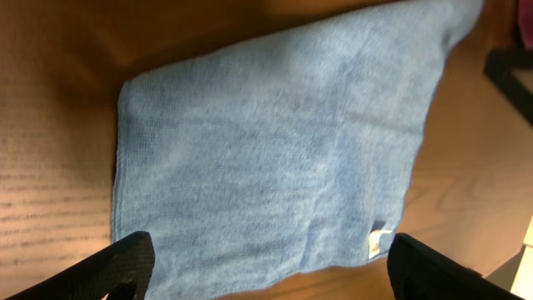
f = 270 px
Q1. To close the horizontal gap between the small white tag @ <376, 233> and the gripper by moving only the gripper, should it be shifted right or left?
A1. Right

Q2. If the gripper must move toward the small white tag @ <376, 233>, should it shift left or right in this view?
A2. Right

